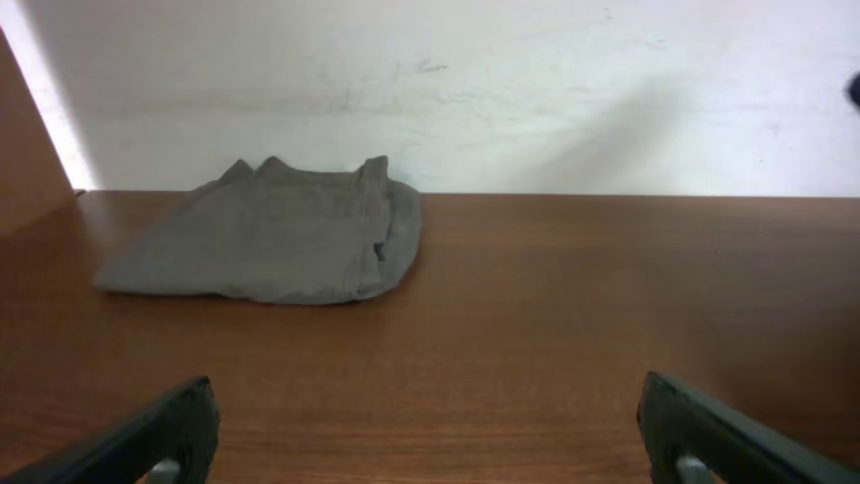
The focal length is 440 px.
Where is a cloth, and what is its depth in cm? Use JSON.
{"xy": [285, 235], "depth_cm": 46.9}
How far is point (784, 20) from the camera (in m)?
0.51
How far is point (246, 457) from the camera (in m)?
0.27
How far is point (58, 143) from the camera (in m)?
0.61
